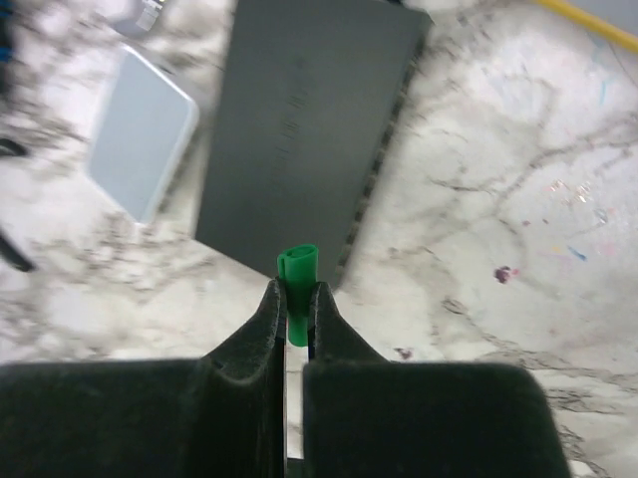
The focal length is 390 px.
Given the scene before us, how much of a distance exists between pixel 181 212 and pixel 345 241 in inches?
5.44

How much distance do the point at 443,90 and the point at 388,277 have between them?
10.9 cm

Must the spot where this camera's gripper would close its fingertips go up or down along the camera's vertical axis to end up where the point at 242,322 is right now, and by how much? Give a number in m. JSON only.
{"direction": "down", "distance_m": 0.041}

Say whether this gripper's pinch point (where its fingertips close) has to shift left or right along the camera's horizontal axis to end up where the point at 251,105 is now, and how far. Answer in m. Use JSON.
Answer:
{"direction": "left", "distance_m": 0.033}

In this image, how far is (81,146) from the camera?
310 mm

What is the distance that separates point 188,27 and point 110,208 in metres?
0.158

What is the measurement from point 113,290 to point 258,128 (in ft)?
0.730

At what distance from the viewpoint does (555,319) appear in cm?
20.7

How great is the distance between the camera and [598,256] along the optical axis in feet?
0.625

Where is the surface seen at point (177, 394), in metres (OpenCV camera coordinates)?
(-0.012, 0.013, 0.032)

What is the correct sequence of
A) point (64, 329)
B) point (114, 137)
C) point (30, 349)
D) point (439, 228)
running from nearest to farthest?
1. point (439, 228)
2. point (114, 137)
3. point (64, 329)
4. point (30, 349)

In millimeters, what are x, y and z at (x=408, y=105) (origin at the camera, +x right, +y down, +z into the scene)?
(45, -72, 206)

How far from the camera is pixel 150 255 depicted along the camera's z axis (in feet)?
1.025

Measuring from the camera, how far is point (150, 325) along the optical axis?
13.23 inches

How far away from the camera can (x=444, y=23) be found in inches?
7.45

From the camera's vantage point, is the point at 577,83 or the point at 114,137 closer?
the point at 577,83

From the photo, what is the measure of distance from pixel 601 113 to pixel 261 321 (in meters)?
0.178

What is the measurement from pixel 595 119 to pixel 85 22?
325mm

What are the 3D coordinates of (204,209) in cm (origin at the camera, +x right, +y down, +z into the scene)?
(-7.4, -2.0, 24.5)

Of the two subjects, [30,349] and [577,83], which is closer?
[577,83]

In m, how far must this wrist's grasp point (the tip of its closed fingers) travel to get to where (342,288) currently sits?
0.105

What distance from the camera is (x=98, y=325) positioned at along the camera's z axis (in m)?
0.366

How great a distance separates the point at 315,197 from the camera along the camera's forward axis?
0.214m

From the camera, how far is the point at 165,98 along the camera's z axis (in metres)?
0.238

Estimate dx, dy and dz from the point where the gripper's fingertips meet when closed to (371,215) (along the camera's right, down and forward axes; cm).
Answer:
(3.5, -3.5, 8.2)

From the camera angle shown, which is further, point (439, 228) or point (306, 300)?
point (439, 228)

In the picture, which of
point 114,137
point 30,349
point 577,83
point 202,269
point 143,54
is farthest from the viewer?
point 30,349
